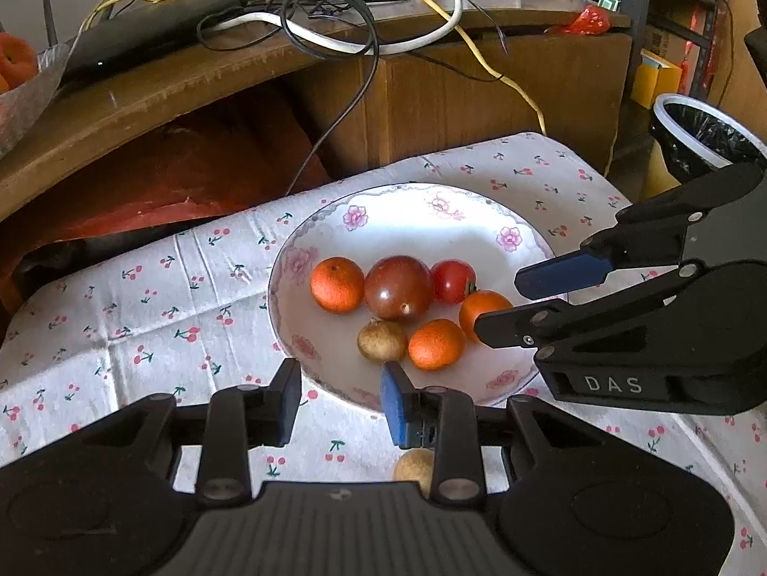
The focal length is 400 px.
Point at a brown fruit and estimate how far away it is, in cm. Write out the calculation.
Position in the image: (398, 284)
Opposite edges: (364, 288), (433, 286)
Apparent size = sqrt((433 - 364)^2 + (288 - 286)^2) = 69 px
True size: about 4.0 cm
Distance = focal length * true size / apparent size = 400 * 4.0 / 69 = 23.2 cm
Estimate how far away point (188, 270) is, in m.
0.29
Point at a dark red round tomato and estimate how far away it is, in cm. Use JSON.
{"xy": [452, 274], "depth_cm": 23.6}
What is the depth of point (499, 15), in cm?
30.2
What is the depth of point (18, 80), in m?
0.19
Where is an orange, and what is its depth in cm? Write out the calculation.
Position in the image: (335, 279)
Opposite edges: (337, 257), (337, 313)
Apparent size = 313 - 257 = 56 px
True size: about 3.4 cm
Distance = focal length * true size / apparent size = 400 * 3.4 / 56 = 24.3 cm
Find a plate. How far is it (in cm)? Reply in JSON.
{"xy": [431, 223], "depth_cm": 29.2}
